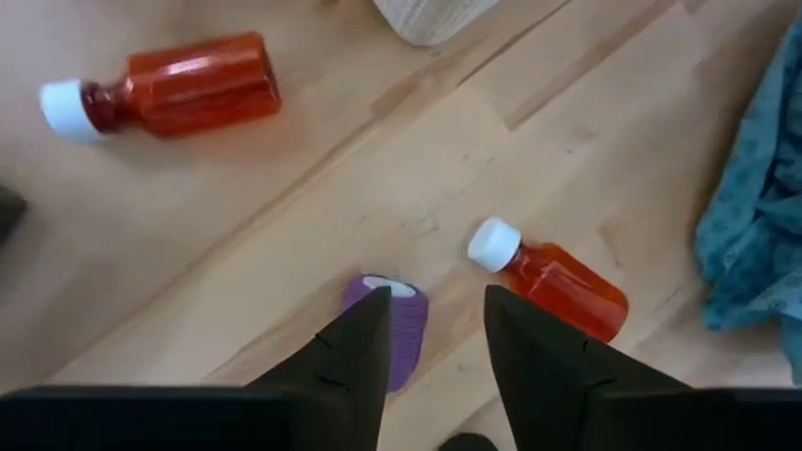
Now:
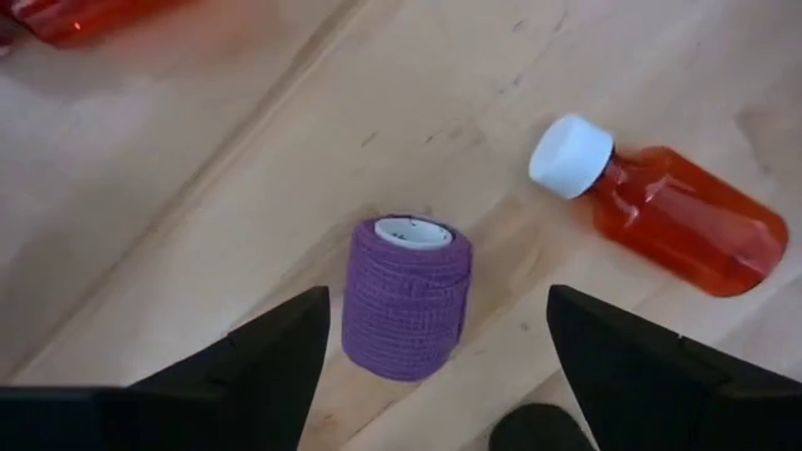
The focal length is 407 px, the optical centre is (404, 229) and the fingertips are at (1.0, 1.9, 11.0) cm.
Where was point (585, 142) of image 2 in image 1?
[503, 236]
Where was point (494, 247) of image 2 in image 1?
[442, 304]
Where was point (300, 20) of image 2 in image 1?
[322, 139]
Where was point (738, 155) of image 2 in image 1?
[600, 254]
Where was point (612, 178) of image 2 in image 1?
[520, 260]
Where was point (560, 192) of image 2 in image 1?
[488, 267]
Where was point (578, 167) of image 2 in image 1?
[499, 252]
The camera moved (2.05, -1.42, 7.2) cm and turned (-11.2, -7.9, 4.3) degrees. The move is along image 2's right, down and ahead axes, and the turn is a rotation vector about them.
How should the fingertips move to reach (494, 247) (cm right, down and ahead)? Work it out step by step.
In image 1: (442, 304)
Lens distortion: small
With the camera's turn undone = (442, 304) rotated by (11.2, 7.9, -4.3) degrees = (501, 219)
Disparity in y = 219 - 247 = -28 px
Pixels from centre = 219 - 229 = -10 px
Depth = (focal length * move down - pixels from centre * move ahead) / disparity = (407 * (-1.42) - (-10) * 7.2) / (-28) = (-577.94 - (-72)) / (-28) = -505.94 / (-28) = 18.1 cm
Right of the camera = (x - centre x) * depth / focal length = (494 - 404) * 18.1 / 407 = 4.0 cm
Down from the camera = (y - centre y) * depth / focal length = (247 - 229) * 18.1 / 407 = 0.8 cm
Offset = (right, down, depth) - fingertips = (4.0, 0.8, 18.1) - (1.0, 1.9, 11.0) = (3.0, -1.1, 7.1) cm
Would closing now pinch that exact spot? no
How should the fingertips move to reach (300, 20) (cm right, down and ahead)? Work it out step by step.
In image 1: (322, 139)
Lens distortion: small
With the camera's turn undone = (322, 139) rotated by (11.2, 7.9, -4.3) degrees = (366, 58)
Disparity in x = 366 - 300 = 66 px
Pixels from centre = 366 - 404 = -38 px
Depth = (focal length * move right - pixels from centre * move ahead) / disparity = (407 * 2.05 - (-38) * 7.2) / 66 = (834.35 - (-273.6)) / 66 = 1107.95 / 66 = 16.8 cm
Right of the camera = (x - centre x) * depth / focal length = (300 - 404) * 16.8 / 407 = -4.3 cm
Down from the camera = (y - centre y) * depth / focal length = (20 - 229) * 16.8 / 407 = -8.6 cm
Offset = (right, down, depth) - fingertips = (-4.3, -8.6, 16.8) - (1.0, 1.9, 11.0) = (-5.3, -10.5, 5.8) cm
Would closing now pinch that exact spot? no
